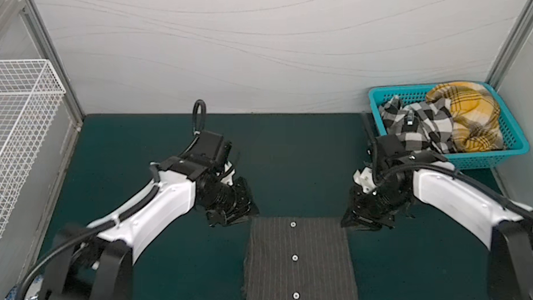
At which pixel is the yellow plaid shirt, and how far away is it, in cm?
(475, 110), 108.4 cm
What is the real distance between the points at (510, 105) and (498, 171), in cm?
18.8
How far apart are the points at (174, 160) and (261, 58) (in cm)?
53.9
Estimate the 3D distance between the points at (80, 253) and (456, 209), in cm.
50.8
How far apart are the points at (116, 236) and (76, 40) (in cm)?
75.4
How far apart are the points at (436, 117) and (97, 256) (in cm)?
91.8
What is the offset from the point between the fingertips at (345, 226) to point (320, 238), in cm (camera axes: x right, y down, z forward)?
-5.0, 3.6, 4.0
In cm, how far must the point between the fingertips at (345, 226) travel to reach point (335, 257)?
7.3
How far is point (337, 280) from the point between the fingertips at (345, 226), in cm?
11.7
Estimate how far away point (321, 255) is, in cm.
92.5
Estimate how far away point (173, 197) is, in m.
0.605
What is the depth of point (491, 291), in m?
0.539
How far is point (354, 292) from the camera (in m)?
0.871
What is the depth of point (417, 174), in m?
0.665
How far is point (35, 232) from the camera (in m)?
1.046
